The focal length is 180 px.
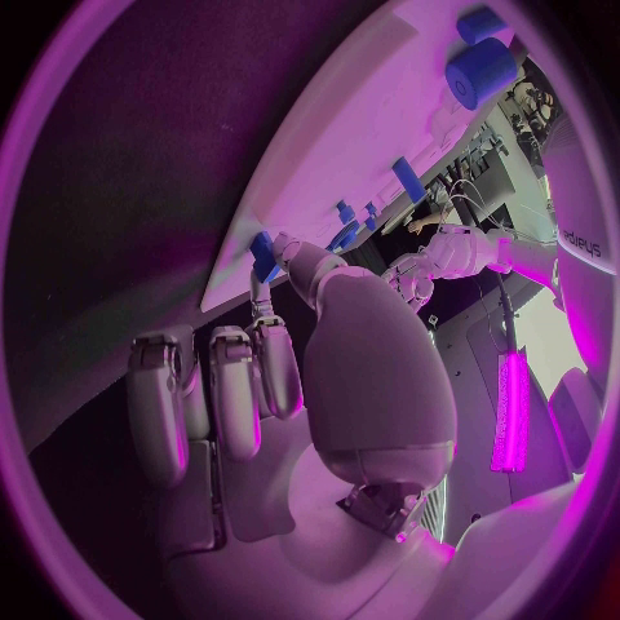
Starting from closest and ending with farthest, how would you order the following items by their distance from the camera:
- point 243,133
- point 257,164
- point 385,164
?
point 243,133, point 257,164, point 385,164

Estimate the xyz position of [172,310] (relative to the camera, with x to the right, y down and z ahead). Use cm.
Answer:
(-11.3, 0.0, 12.2)

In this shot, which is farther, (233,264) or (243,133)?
(233,264)

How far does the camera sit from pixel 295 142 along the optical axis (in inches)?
2.56

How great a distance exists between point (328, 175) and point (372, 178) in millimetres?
72

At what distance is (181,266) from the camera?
9.5 centimetres

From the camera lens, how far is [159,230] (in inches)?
2.47

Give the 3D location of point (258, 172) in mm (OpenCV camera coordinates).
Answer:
(-24, -57, 78)

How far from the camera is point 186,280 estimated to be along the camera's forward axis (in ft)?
0.361

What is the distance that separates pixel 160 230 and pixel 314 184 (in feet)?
0.271

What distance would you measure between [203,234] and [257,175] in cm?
4.3

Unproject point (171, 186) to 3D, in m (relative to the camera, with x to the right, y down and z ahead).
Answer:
(-0.055, -0.041, 0.052)

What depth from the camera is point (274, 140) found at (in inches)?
2.68

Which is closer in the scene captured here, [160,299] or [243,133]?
[243,133]

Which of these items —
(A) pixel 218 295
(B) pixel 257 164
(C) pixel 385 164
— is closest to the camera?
(B) pixel 257 164

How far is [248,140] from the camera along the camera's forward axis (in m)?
0.062

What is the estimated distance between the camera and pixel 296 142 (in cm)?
6.5

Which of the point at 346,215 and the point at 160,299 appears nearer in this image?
the point at 160,299

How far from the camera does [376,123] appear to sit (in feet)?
0.223

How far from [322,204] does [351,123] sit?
5.6 cm

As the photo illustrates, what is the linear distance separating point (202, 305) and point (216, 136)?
132mm

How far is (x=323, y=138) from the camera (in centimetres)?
6.2

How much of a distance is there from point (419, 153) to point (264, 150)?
23.9cm
